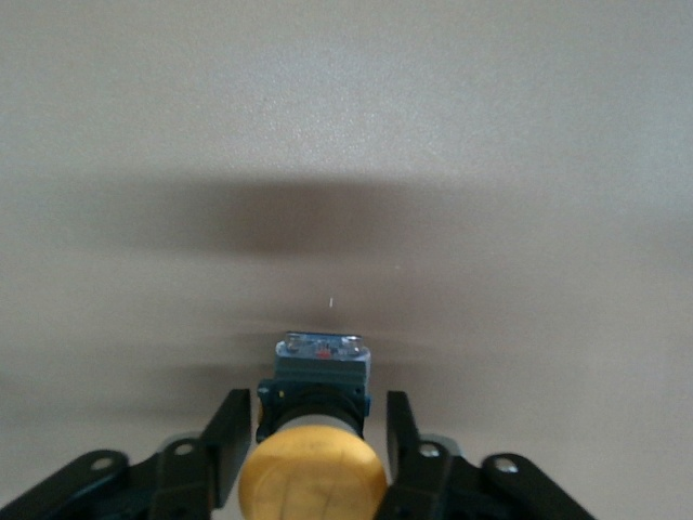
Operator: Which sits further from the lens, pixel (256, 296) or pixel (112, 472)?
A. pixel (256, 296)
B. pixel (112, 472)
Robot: A. pixel (256, 296)
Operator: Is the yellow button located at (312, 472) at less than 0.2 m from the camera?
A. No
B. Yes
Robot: B. Yes
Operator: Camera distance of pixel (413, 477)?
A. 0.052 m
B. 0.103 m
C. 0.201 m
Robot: B. 0.103 m
